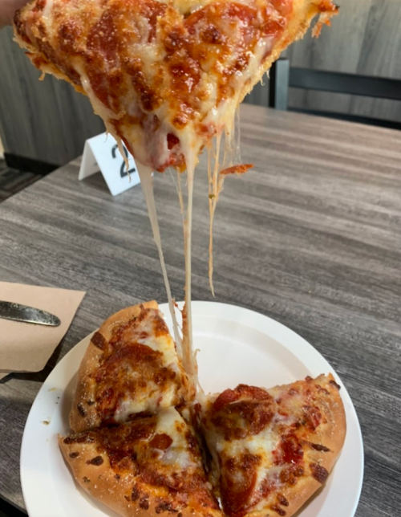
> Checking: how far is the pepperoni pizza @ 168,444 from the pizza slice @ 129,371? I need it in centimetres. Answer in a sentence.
The real-world distance between the pepperoni pizza @ 168,444 and the pizza slice @ 129,371 is approximately 6.0 cm.
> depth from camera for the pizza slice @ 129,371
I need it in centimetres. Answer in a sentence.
From the lens, the pizza slice @ 129,371 is about 47.3 cm away.
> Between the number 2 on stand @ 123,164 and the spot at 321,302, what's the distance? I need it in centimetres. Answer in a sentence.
Taking depth into account, the number 2 on stand @ 123,164 and the spot at 321,302 are 28.7 cm apart.
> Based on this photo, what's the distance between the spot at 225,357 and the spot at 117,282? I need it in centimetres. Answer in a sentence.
The spot at 225,357 and the spot at 117,282 are 14.2 cm apart.
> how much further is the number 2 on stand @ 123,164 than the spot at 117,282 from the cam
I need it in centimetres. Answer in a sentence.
How much farther the number 2 on stand @ 123,164 is than the spot at 117,282 from the camera: 14.8 cm.
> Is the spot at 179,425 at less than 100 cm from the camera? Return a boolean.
True
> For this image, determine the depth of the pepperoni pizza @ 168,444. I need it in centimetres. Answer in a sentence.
The camera's distance to the pepperoni pizza @ 168,444 comes out to 43.9 cm.
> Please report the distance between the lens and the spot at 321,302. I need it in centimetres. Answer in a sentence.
In this image, the depth of the spot at 321,302 is roughly 57.9 cm.
